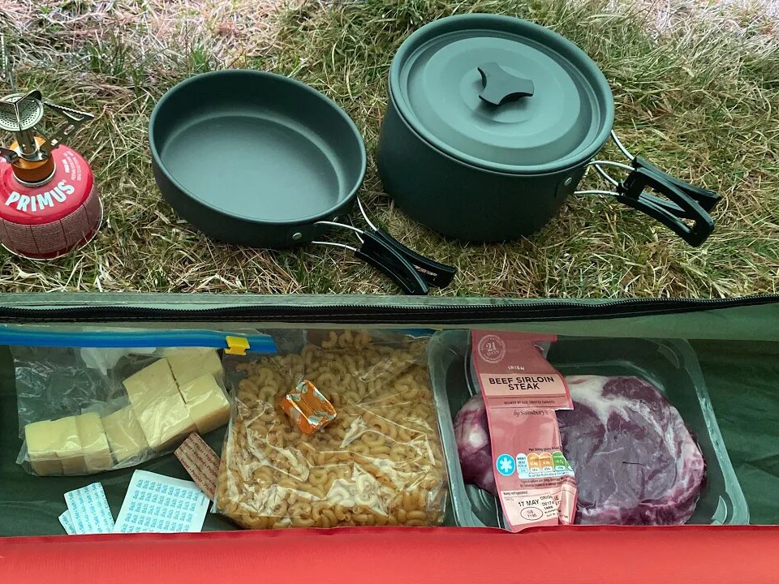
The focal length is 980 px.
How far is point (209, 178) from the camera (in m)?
0.84
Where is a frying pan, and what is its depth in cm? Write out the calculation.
Pixel: (270, 169)
Edges: (158, 100), (451, 277)
Span in pixels = sqrt((451 - 158)**2 + (277 - 100)**2) = 342 px
Real span ~ 29.3 cm
Depth = focal length * real span / span in pixels = 980 * 29.3 / 342 = 84.0 cm
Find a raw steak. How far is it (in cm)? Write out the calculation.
Pixel: (608, 452)
Edges: (454, 423), (703, 469)
Span in pixels = sqrt((703 - 454)**2 + (469 - 423)**2) = 253 px
Real span ~ 18.3 cm
Depth = focal length * real span / span in pixels = 980 * 18.3 / 253 = 70.9 cm
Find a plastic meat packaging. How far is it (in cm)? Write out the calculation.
Pixel: (610, 435)
Edges: (451, 405), (725, 457)
Span in pixels = sqrt((725 - 451)**2 + (457 - 405)**2) = 279 px
Real span ~ 20.4 cm
Depth = focal length * real span / span in pixels = 980 * 20.4 / 279 = 71.7 cm
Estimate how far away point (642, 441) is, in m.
0.71
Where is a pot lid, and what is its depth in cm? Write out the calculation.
Pixel: (502, 93)
Edges: (394, 65), (612, 122)
Span in pixels = sqrt((612 - 394)**2 + (122 - 65)**2) = 225 px
Real span ~ 17.9 cm
Depth = focal length * real span / span in pixels = 980 * 17.9 / 225 = 78.0 cm
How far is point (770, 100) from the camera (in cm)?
100.8
